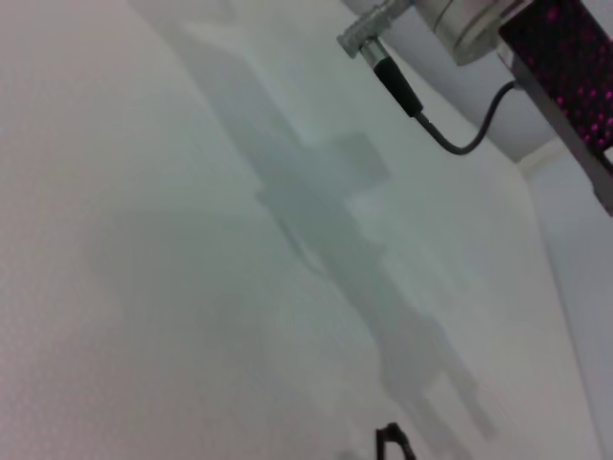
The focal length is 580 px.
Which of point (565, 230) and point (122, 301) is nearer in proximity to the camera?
point (122, 301)

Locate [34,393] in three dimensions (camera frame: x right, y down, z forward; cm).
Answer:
(-8.8, 5.1, 18.4)

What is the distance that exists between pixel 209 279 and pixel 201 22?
0.571 feet

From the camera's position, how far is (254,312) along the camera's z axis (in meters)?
0.267

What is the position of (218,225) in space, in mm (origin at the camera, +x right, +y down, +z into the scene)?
(-45, -3, 278)

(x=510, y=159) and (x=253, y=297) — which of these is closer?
(x=253, y=297)

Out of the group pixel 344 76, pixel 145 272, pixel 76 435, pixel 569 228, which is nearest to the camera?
pixel 76 435

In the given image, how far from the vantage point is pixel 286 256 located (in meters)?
0.302

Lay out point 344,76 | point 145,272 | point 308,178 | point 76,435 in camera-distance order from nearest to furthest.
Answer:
point 76,435 → point 145,272 → point 308,178 → point 344,76

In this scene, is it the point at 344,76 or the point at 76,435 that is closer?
the point at 76,435

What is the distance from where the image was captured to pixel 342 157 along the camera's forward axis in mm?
391

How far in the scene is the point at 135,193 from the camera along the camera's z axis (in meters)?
0.252

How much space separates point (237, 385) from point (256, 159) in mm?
133

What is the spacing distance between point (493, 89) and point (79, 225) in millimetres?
455

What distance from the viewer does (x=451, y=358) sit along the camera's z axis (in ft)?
1.202

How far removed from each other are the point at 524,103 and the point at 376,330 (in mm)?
353

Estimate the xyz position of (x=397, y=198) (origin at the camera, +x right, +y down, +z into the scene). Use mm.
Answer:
(61, -24, 419)

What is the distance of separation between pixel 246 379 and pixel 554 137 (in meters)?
0.477

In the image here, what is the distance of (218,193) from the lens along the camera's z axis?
288 millimetres

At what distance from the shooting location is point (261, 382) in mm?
251

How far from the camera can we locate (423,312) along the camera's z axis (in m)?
0.370

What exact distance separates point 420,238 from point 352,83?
0.447ft

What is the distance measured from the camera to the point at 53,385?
190 mm
